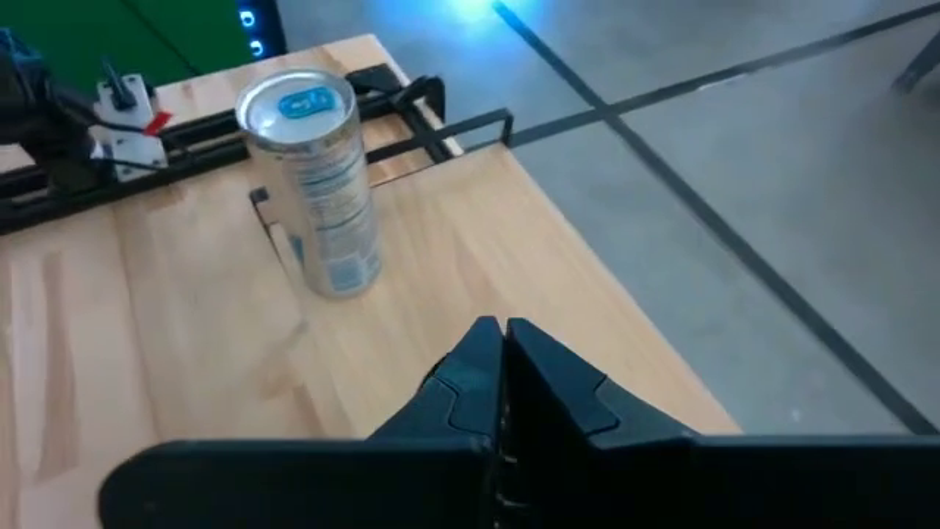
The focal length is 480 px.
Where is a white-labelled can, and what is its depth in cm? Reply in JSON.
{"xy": [295, 108], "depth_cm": 21.3}
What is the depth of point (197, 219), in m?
0.524
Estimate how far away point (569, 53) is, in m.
2.259
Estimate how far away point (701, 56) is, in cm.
227.7
